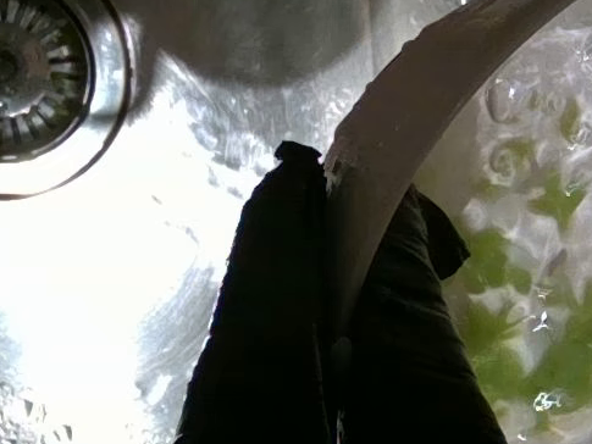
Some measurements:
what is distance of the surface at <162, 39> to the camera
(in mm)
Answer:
about 358 millimeters
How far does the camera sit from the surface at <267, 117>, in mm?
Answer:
about 383 millimeters
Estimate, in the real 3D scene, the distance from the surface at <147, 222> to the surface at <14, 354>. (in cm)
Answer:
about 9.1 centimeters
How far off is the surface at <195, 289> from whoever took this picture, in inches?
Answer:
about 15.7 inches
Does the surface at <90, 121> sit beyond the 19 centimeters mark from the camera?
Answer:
yes
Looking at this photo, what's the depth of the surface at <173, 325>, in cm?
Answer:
about 39.9 centimeters
